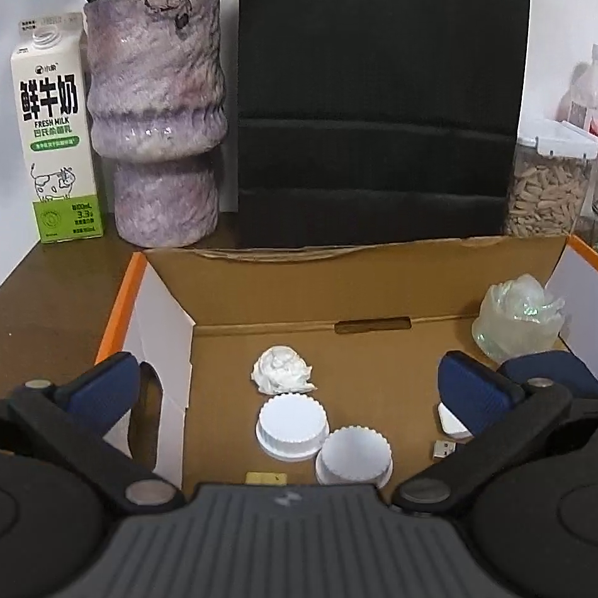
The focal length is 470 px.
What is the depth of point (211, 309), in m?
0.33
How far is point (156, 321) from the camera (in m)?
0.28
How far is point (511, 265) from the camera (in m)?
0.34
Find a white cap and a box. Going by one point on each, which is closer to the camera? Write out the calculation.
White cap: pixel (291, 430), depth ≈ 24.1 cm
Box: pixel (46, 63), depth ≈ 38.2 cm
Compare the depths: 24.1 < 38.2
Closer to the camera: white cap
